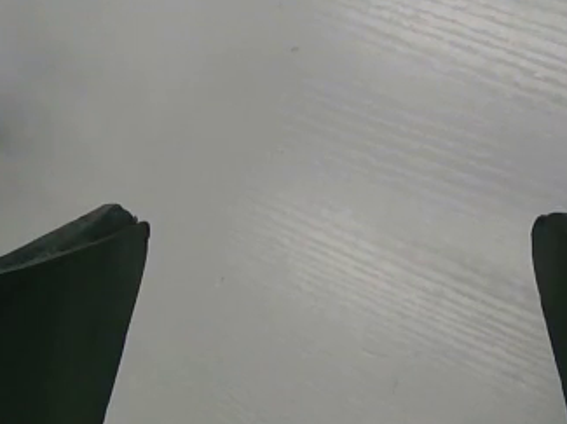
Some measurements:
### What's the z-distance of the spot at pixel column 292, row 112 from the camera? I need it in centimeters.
31.2

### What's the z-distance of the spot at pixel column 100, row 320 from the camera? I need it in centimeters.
13.1

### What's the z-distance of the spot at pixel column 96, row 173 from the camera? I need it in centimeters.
37.1

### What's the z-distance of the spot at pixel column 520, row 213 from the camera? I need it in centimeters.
26.4

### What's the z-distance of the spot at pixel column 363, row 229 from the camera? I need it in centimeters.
29.8

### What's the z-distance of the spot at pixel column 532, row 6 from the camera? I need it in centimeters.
25.6

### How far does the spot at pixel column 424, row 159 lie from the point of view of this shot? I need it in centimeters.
28.2

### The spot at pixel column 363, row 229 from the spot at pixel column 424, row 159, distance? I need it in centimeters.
4.1

